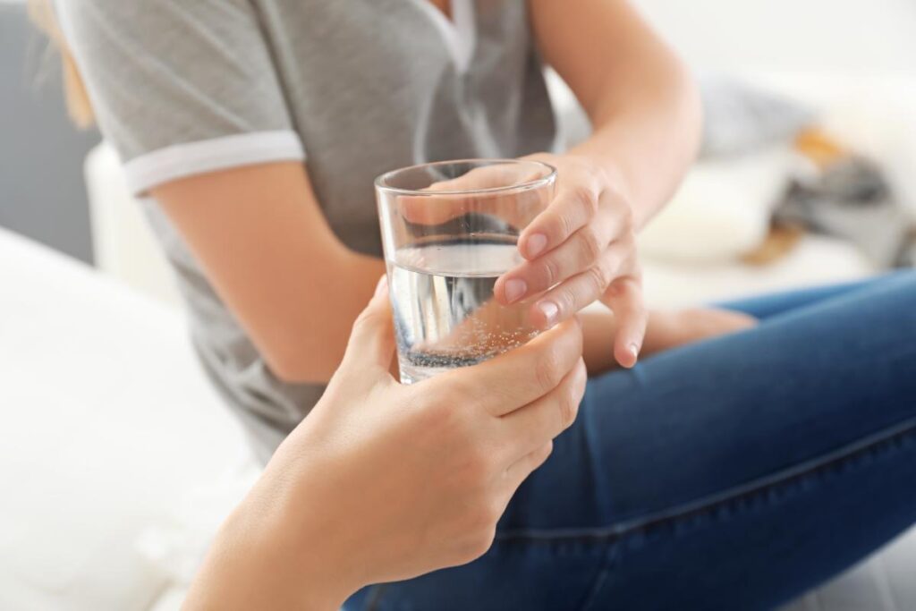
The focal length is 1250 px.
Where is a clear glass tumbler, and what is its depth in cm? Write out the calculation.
Position in the image: (456, 257)
Opposite edges: (434, 374), (476, 159)
Span in the image = √((476 − 434)² + (374 − 159)²) = 219 px
Physical span ≈ 9.3 cm
Distance = focal length × physical span ÷ span in the image = 1250 × 9.3 ÷ 219 = 53.1 cm
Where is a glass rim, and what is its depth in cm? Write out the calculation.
Position in the image: (470, 191)
Opposite edges: (375, 182), (556, 173)
Span in the image = √((556 − 375)² + (182 − 173)²) = 181 px
Physical span ≈ 7.8 cm
Distance = focal length × physical span ÷ span in the image = 1250 × 7.8 ÷ 181 = 53.9 cm
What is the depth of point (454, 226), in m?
0.52
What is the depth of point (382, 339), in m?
0.57
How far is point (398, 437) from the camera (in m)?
0.52
